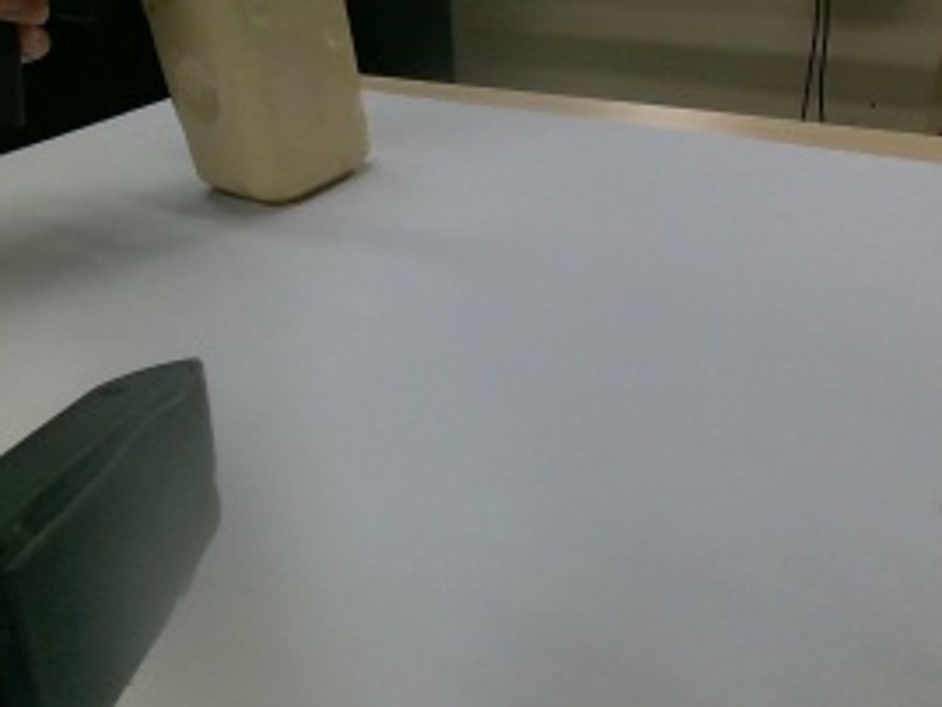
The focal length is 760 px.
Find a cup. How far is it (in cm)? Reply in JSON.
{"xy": [257, 54], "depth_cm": 36.4}
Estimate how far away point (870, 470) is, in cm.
20.8
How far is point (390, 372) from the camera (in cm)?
26.9
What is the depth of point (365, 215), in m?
0.387
